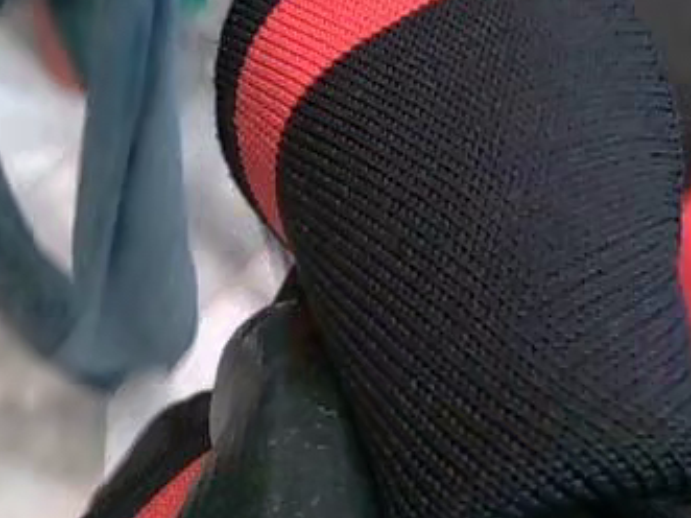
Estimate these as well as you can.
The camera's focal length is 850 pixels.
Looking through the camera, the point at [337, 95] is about 7.7 cm away.
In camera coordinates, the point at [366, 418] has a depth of 6.3 cm.
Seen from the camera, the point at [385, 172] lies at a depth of 7.1 cm.
